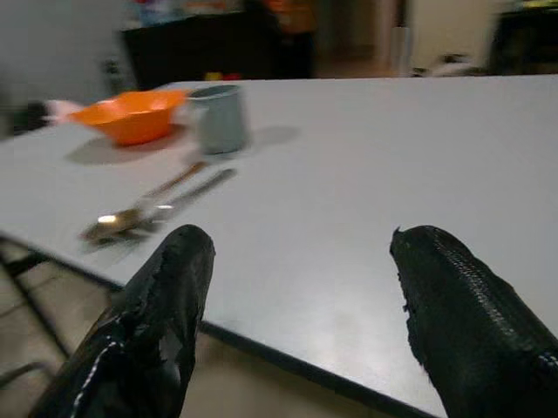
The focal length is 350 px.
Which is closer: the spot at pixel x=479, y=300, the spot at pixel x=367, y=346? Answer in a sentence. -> The spot at pixel x=479, y=300 is in front.
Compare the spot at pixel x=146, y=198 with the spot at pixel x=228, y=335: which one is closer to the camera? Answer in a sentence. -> That's the spot at pixel x=228, y=335.
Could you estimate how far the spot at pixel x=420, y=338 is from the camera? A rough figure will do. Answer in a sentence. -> The camera is 8 centimetres from the spot at pixel x=420, y=338.
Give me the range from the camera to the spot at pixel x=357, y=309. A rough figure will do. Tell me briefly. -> Looks like 22 centimetres.
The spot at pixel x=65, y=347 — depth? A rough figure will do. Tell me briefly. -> 79 centimetres or so.
